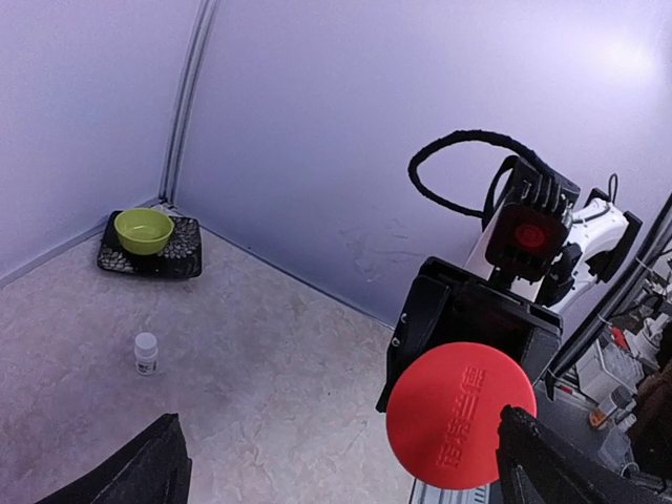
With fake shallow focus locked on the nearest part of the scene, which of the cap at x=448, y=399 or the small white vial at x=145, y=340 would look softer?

The small white vial

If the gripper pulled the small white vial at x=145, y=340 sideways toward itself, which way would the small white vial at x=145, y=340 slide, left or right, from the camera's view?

Right

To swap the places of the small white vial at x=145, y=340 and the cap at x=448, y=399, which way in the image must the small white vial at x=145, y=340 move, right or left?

Right

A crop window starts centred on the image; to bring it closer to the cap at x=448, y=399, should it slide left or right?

Right

